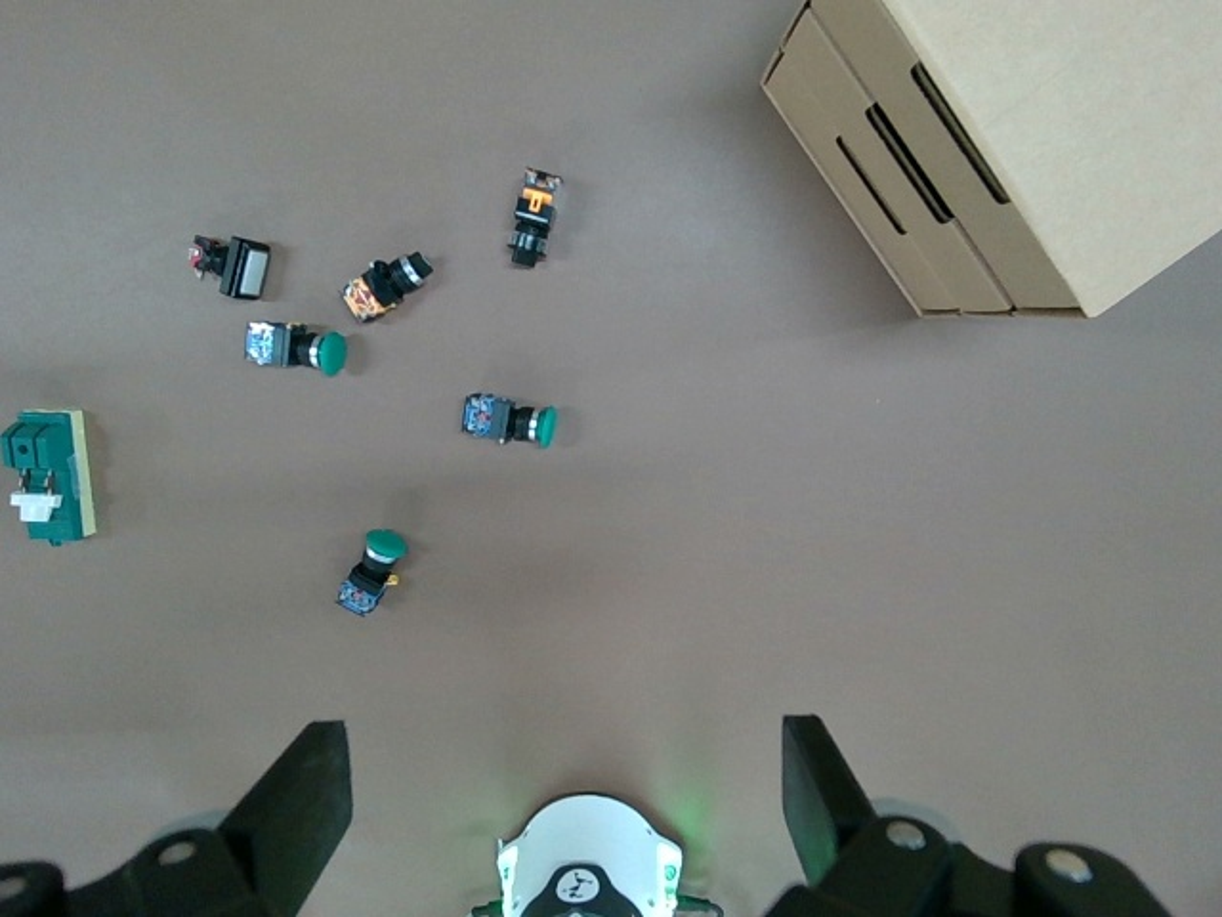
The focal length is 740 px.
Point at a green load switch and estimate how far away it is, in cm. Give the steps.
Position in the image: (44, 444)
Edges: (39, 411), (55, 544)
Size in the image = sqrt((55 - 39)^2 + (544 - 411)^2) = 134 px
True size ≈ 12.2 cm
Depth = focal length * true size / size in the image = 740 * 12.2 / 134 = 67.4 cm
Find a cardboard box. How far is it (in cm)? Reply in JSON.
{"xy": [1020, 151], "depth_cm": 38.1}
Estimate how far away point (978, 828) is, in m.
0.740
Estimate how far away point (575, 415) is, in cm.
67.1
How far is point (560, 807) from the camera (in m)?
0.743
